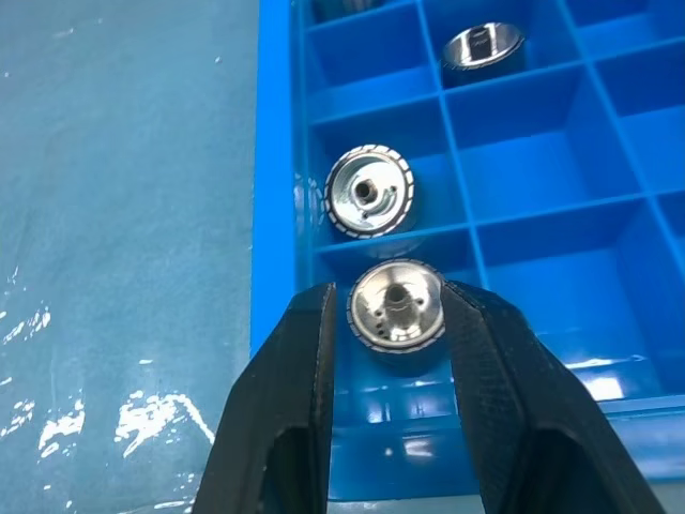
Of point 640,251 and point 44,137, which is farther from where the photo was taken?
point 44,137

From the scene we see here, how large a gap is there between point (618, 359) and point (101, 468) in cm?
21.0

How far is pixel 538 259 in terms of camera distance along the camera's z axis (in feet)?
0.518

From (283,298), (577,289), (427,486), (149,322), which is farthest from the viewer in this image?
(149,322)

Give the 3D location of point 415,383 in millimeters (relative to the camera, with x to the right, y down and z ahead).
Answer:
(26, 44, 149)

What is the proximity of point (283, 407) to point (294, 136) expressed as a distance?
110mm

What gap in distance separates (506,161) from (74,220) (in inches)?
9.40

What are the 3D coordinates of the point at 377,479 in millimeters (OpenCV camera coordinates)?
(8, 51, 98)

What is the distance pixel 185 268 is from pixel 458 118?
0.481 ft

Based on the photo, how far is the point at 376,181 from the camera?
162 mm

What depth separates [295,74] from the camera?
0.539 feet

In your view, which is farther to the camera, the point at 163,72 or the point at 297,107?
the point at 163,72

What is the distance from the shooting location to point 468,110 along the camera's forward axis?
165 millimetres

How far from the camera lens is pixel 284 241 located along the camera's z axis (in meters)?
0.129

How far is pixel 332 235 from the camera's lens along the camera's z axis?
166 millimetres

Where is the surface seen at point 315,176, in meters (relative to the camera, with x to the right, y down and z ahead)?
(-0.011, -0.033, 0.162)

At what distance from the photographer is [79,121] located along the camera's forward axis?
28.1cm

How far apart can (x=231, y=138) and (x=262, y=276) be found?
141 millimetres

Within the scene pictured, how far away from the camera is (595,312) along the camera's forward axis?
0.147 metres

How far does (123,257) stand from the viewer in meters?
0.224

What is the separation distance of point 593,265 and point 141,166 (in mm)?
241

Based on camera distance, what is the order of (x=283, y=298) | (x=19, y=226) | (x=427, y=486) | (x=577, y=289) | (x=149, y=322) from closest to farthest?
(x=427, y=486), (x=283, y=298), (x=577, y=289), (x=149, y=322), (x=19, y=226)

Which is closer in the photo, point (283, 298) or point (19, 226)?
point (283, 298)
